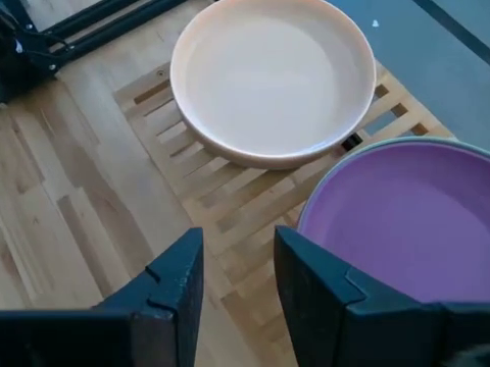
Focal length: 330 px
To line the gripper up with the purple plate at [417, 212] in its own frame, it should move 15.6 cm right and 5.7 cm down.
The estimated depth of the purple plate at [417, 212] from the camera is 26.1 cm.
